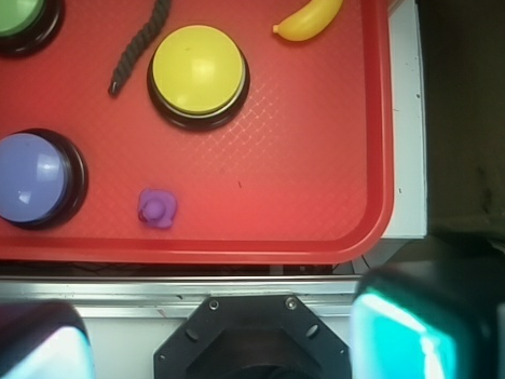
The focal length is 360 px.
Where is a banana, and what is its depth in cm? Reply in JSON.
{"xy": [315, 5], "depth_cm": 31.3}
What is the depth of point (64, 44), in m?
0.32
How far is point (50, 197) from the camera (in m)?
0.28
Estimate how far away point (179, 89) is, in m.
0.28
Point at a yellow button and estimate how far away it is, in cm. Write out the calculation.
Pixel: (199, 70)
Edges: (164, 40), (233, 99)
Span in pixels = sqrt((233 - 164)**2 + (99 - 40)**2) = 91 px
Physical span ~ 7.3 cm
Distance = focal length * physical span / span in pixels = 360 * 7.3 / 91 = 28.9 cm
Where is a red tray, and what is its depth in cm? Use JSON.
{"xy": [376, 95], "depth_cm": 32.1}
